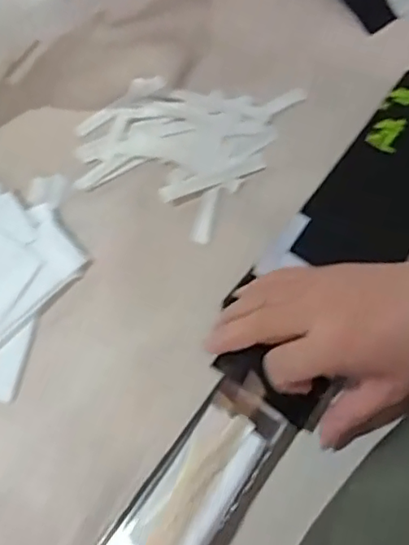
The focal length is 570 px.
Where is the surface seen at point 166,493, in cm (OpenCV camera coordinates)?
(-2.6, 13.8, 36.9)

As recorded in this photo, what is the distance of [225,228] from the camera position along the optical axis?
0.460 meters

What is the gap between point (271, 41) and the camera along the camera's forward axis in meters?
0.546

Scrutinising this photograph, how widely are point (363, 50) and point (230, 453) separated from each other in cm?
39.6

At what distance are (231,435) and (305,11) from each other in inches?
15.83

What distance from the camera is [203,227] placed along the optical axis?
457 mm

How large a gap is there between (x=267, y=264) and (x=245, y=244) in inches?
1.38

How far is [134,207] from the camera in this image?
1.491 feet

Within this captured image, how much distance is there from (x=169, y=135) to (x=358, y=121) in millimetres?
160

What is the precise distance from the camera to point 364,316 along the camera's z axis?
0.347 meters

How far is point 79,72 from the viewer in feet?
1.814

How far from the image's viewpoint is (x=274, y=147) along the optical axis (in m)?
0.483

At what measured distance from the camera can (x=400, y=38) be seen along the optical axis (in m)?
0.545

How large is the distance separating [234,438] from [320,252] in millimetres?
162

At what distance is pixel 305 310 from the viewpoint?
35.6 cm

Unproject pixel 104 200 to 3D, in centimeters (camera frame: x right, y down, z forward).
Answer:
(-8.3, -6.0, 45.5)

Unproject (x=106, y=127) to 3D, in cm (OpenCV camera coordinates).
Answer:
(-8.7, -12.7, 48.0)
